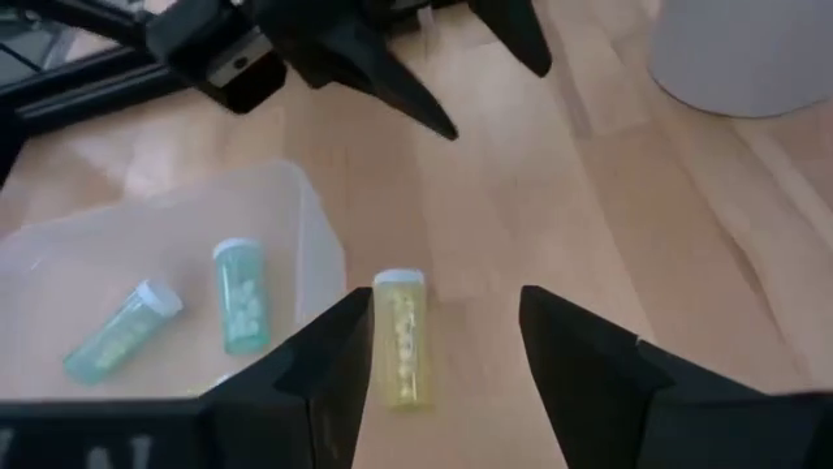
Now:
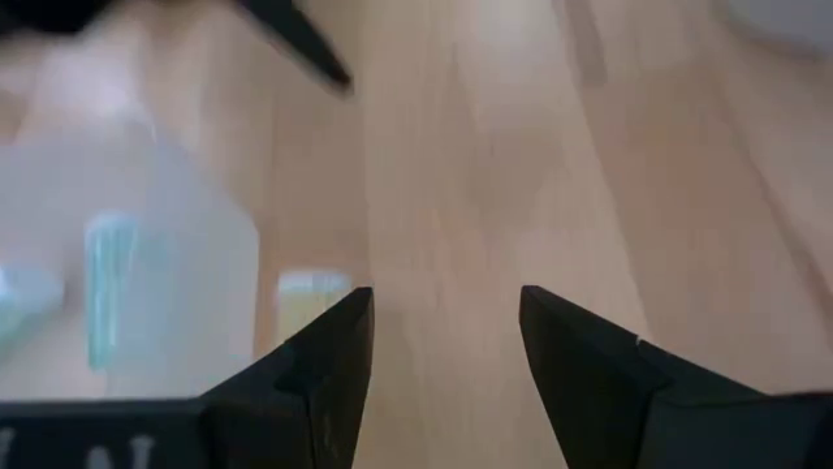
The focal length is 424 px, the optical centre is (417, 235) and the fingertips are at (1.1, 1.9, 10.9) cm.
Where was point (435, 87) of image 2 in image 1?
[469, 142]
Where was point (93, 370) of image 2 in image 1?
[228, 355]
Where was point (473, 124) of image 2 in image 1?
[500, 165]
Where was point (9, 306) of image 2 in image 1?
[151, 310]
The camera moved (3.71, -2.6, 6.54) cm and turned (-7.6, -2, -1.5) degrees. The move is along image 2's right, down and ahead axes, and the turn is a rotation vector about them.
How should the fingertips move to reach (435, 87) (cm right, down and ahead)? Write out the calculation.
Same point in image 1: (469, 142)
Lens distortion: small
Without the rotation = (469, 142) rotated by (7.6, 2, 1.5) degrees = (490, 82)
Disparity in x = 490 - 435 = 55 px
Pixels from centre = 490 - 417 = 73 px
Depth = (focal length * move right - pixels from centre * move ahead) / disparity = (424 * 3.71 - 73 * 6.54) / 55 = (1573.04 - 477.42) / 55 = 1095.62 / 55 = 19.9 cm
Right of the camera = (x - centre x) * depth / focal length = (435 - 417) * 19.9 / 424 = 0.8 cm
Down from the camera = (y - centre y) * depth / focal length = (87 - 235) * 19.9 / 424 = -6.9 cm
From the fingertips = (right, down, depth) - fingertips = (0.8, -6.9, 19.9) - (1.1, 1.9, 10.9) = (-0.3, -8.8, 9.0) cm
If I closed now, would that point be between the fingertips? no
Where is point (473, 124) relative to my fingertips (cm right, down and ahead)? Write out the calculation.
Same point in image 1: (500, 165)
Lens distortion: small
Without the rotation = (500, 165) rotated by (7.6, 2, 1.5) degrees = (521, 107)
Disparity in x = 521 - 473 = 48 px
Pixels from centre = 521 - 417 = 104 px
Depth = (focal length * move right - pixels from centre * move ahead) / disparity = (424 * 3.71 - 104 * 6.54) / 48 = (1573.04 - 680.16) / 48 = 892.88 / 48 = 18.6 cm
Right of the camera = (x - centre x) * depth / focal length = (473 - 417) * 18.6 / 424 = 2.5 cm
Down from the camera = (y - centre y) * depth / focal length = (124 - 235) * 18.6 / 424 = -4.9 cm
From the fingertips = (right, down, depth) - fingertips = (2.5, -4.9, 18.6) - (1.1, 1.9, 10.9) = (1.4, -6.8, 7.7) cm
If I closed now, would that point be between the fingertips? no
